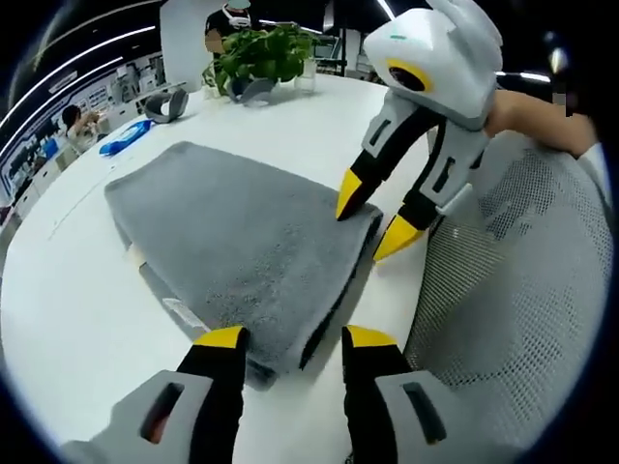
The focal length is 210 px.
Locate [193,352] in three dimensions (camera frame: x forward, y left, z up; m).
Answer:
(0.073, 0.049, -0.053)

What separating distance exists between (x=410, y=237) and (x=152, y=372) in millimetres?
225

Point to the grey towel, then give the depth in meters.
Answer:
[233, 232], 0.174 meters

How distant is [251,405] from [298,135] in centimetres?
38.7

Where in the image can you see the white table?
(68, 300)

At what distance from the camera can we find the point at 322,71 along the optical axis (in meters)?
2.207

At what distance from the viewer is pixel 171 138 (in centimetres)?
36.6

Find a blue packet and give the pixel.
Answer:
(123, 136)

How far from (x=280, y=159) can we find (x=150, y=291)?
241 millimetres

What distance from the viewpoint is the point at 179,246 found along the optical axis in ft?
0.526

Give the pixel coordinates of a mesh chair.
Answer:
(512, 280)

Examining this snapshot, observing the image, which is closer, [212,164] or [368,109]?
[212,164]

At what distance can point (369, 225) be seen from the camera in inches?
7.26

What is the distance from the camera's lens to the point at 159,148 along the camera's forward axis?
1.101 ft

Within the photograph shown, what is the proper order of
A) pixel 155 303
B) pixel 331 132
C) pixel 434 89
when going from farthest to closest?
pixel 331 132 → pixel 155 303 → pixel 434 89

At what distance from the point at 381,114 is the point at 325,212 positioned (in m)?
0.106

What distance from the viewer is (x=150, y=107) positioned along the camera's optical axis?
437 millimetres

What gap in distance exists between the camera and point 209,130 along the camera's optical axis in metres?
0.378

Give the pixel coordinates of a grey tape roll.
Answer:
[166, 102]

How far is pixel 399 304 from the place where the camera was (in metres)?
0.151

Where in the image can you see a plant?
(256,53)

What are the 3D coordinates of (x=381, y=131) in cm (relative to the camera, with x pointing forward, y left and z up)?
(14.6, -6.6, 8.6)

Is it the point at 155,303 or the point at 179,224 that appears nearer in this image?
the point at 155,303
